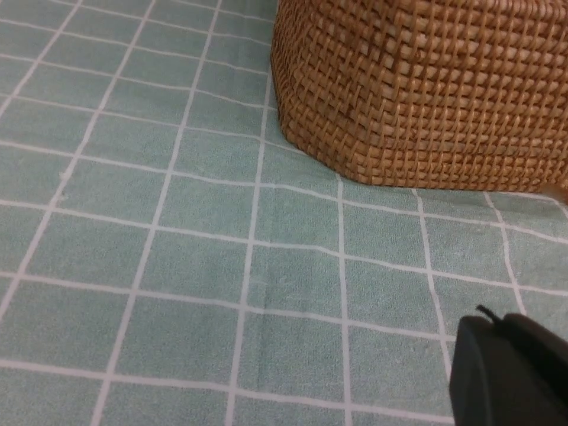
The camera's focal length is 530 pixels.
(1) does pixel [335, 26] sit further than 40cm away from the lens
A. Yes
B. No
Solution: B.
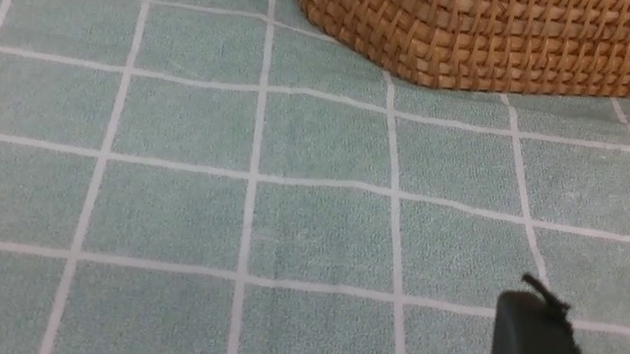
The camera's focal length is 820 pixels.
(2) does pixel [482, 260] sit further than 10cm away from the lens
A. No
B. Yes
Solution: B.
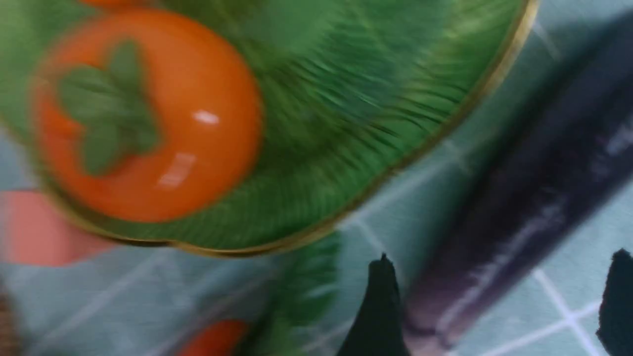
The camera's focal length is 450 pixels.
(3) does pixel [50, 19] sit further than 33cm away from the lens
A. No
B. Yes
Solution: A.
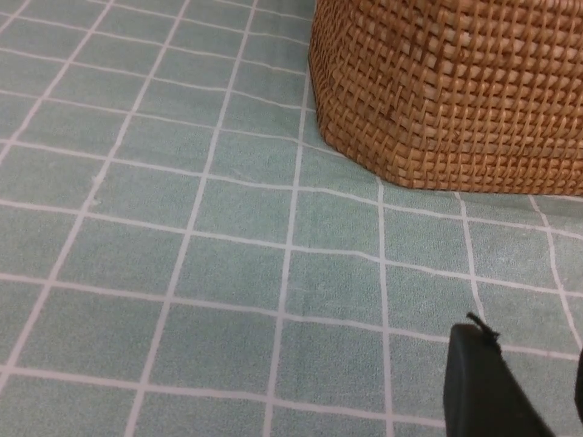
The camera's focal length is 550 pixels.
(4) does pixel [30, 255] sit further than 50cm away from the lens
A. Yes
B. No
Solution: B.
